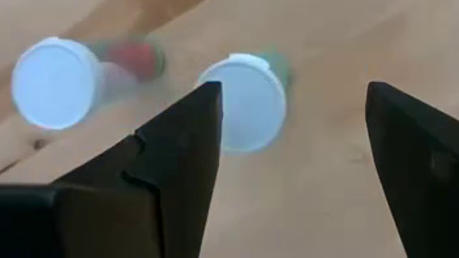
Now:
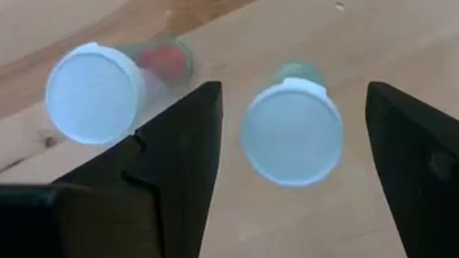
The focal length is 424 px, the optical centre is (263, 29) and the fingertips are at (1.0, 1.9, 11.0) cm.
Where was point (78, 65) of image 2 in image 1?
[40, 57]
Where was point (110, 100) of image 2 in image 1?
[69, 89]
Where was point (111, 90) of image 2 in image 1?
[71, 79]
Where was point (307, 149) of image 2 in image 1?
[248, 116]
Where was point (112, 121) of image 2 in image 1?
[74, 107]
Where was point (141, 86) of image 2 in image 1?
[100, 74]
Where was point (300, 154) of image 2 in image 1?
[244, 123]
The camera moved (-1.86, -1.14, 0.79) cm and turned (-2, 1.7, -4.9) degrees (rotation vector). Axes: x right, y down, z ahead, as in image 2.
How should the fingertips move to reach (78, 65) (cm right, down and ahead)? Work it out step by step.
In image 1: (40, 57)
Lens distortion: small
Without the rotation = (40, 57) rotated by (2, -1.7, 4.9) degrees = (23, 23)
Parallax in x = 23 - 78 = -55 px
Pixels from centre = 23 - 263 = -240 px
Depth = (focal length * move right - pixels from centre * move ahead) / parallax = (424 * (-1.86) - (-240) * 0.79) / (-55) = (-788.64 - (-189.6)) / (-55) = -599.04 / (-55) = 10.9 cm
Right of the camera = (x - centre x) * depth / focal length = (78 - 263) * 10.9 / 424 = -4.8 cm
Down from the camera = (y - centre y) * depth / focal length = (65 - 29) * 10.9 / 424 = 0.9 cm
From the fingertips = (right, down, depth) - fingertips = (-4.8, 0.9, 10.9) - (1.0, 1.9, 11.0) = (-5.8, -1.0, -0.1) cm
Would the fingertips close on that exact spot? no
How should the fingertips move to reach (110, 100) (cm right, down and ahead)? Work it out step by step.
In image 1: (69, 89)
Lens distortion: small
Without the rotation = (69, 89) rotated by (2, -1.7, 4.9) degrees = (50, 57)
Parallax in x = 50 - 110 = -60 px
Pixels from centre = 50 - 263 = -213 px
Depth = (focal length * move right - pixels from centre * move ahead) / parallax = (424 * (-1.86) - (-213) * 0.79) / (-60) = (-788.64 - (-168.27)) / (-60) = -620.37 / (-60) = 10.3 cm
Right of the camera = (x - centre x) * depth / focal length = (110 - 263) * 10.3 / 424 = -3.7 cm
Down from the camera = (y - centre y) * depth / focal length = (100 - 29) * 10.3 / 424 = 1.7 cm
From the fingertips = (right, down, depth) - fingertips = (-3.7, 1.7, 10.3) - (1.0, 1.9, 11.0) = (-4.7, -0.2, -0.7) cm
Would the fingertips close on that exact spot? maybe
